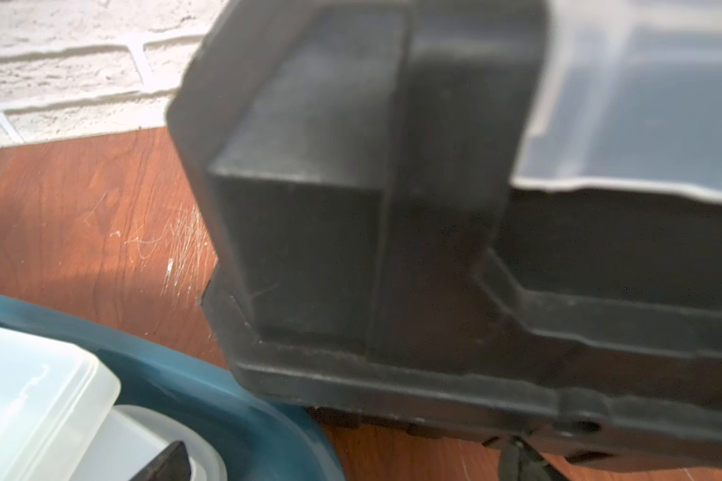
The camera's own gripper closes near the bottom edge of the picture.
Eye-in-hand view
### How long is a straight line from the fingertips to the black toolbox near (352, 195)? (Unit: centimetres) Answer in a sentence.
The distance from the fingertips to the black toolbox near (352, 195) is 7.6 centimetres.

